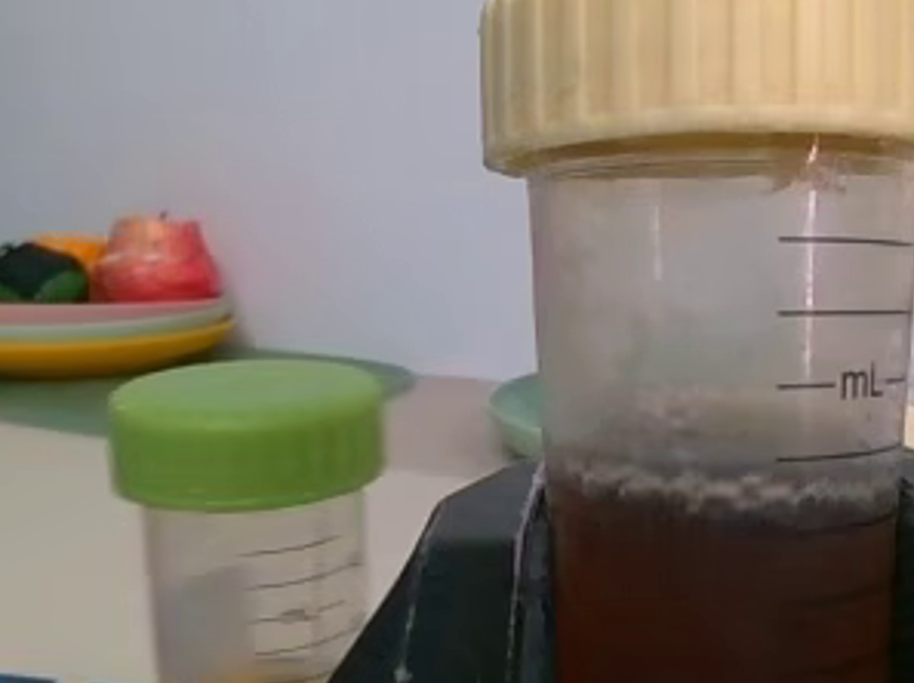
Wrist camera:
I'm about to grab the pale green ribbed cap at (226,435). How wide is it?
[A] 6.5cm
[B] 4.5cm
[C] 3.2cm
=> [C] 3.2cm
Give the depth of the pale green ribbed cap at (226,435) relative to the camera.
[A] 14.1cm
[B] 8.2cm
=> [A] 14.1cm
